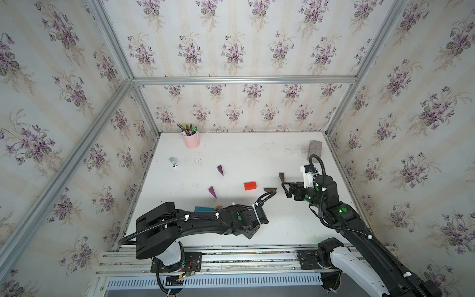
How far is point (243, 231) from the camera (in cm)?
58.6
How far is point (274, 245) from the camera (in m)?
0.798
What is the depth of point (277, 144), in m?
1.163
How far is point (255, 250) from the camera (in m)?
0.775
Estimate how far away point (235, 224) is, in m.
0.556
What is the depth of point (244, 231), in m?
0.589
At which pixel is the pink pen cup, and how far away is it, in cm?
(191, 141), 108.2 cm
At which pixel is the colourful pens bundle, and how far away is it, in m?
(189, 129), 1.082 m
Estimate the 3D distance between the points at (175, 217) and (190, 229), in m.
0.051
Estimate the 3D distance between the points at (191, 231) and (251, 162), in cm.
66.8
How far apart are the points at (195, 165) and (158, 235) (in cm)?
65.2
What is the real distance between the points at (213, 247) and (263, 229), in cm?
23.7
